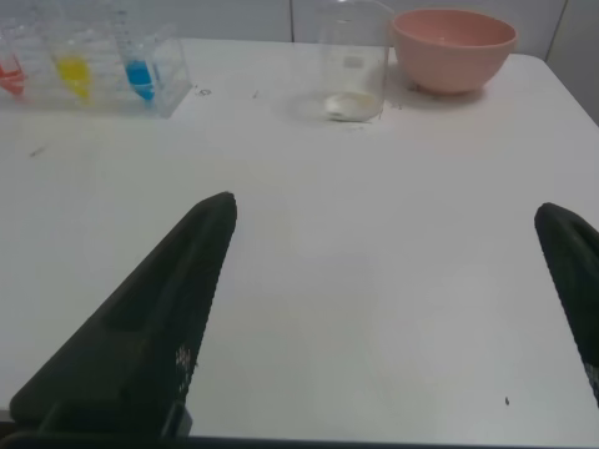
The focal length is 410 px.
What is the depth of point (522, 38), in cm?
61.5
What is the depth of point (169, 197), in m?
0.34
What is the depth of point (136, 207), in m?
0.33
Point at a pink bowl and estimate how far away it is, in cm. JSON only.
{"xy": [472, 33], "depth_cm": 53.2}
